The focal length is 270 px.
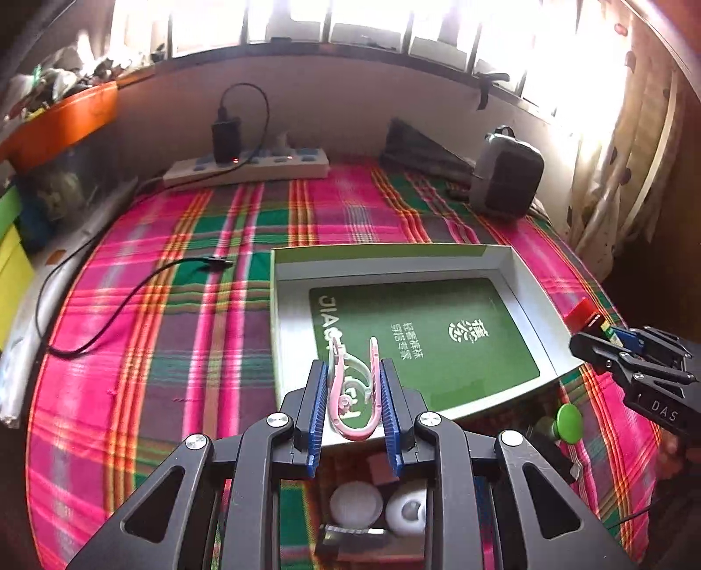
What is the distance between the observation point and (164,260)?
22.6 cm

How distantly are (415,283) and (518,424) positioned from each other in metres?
0.153

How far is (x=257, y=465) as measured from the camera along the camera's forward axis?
56mm

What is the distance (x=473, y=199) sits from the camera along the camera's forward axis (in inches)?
14.26

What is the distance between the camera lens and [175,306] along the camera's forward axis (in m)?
0.194

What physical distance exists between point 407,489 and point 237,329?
0.159m

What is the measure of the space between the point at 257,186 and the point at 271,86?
193 mm

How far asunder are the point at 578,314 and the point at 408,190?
1.010ft

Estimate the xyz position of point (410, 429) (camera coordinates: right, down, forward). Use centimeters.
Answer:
(1.8, 3.9, 7.3)

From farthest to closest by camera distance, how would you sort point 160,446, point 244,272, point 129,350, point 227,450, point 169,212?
point 169,212 → point 244,272 → point 129,350 → point 160,446 → point 227,450

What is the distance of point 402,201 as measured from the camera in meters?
0.356

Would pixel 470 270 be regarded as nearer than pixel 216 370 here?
No

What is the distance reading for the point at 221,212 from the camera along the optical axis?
292mm

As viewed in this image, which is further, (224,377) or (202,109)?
(202,109)

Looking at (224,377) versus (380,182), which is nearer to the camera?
(224,377)

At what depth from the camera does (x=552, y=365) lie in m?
0.199

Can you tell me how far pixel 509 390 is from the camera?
0.179 metres

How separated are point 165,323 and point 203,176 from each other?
24.7 cm

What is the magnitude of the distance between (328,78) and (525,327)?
46.2 cm

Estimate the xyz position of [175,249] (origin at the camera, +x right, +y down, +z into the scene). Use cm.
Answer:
(-18.3, -5.1, 23.9)

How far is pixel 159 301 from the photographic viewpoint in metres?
0.194

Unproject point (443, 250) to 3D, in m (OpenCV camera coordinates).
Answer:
(0.086, -0.044, 0.236)

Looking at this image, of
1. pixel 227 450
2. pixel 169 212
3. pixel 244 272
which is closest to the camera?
pixel 227 450
